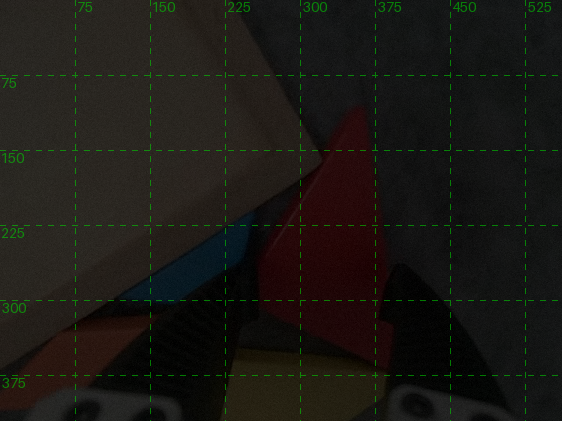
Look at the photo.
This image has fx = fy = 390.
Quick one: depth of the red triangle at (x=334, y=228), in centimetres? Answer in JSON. {"estimate_cm": 12.6}
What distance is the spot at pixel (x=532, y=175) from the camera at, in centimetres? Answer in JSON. {"estimate_cm": 14.6}
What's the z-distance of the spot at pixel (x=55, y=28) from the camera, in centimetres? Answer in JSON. {"estimate_cm": 10.2}
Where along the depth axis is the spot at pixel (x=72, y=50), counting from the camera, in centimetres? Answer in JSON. {"estimate_cm": 10.4}
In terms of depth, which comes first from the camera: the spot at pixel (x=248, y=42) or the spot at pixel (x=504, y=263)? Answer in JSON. {"estimate": "spot at pixel (x=248, y=42)"}
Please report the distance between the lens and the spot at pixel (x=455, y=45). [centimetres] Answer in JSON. {"estimate_cm": 12.8}
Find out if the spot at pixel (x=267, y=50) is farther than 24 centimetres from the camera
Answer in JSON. {"estimate": false}
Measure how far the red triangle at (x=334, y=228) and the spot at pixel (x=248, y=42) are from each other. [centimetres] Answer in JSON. {"estimate_cm": 6.0}
